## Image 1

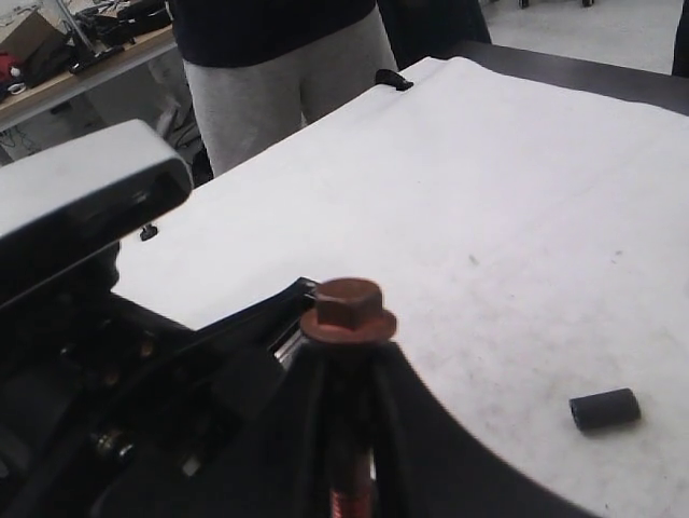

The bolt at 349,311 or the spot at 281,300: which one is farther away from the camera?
The spot at 281,300.

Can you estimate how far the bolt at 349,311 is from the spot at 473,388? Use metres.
0.270 metres.

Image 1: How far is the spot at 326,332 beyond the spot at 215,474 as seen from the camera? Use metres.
0.041 metres.

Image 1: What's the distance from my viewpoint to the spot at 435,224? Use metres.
0.496 metres.

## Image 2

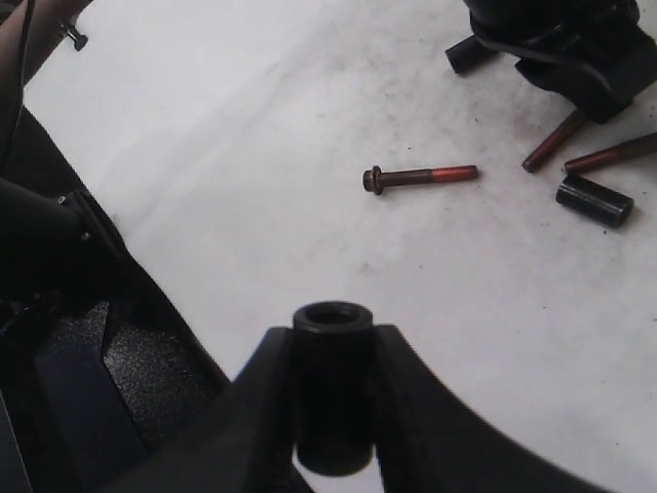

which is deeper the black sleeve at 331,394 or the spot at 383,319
The spot at 383,319.

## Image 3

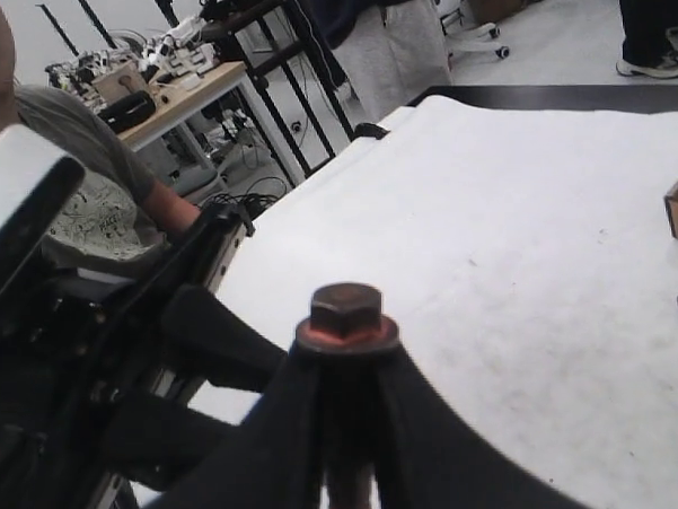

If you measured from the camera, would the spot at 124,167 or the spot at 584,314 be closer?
The spot at 584,314.

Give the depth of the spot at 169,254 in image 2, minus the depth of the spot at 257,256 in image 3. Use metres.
-0.271 metres.

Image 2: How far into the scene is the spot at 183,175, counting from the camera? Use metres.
0.457 metres.

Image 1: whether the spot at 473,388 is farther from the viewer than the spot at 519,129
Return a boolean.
False

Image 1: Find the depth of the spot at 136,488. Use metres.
0.130 metres.

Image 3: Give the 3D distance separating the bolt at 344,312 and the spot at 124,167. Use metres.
1.053 metres.

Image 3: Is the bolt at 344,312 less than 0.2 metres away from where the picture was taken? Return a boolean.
True

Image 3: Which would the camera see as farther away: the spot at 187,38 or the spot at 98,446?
The spot at 187,38.

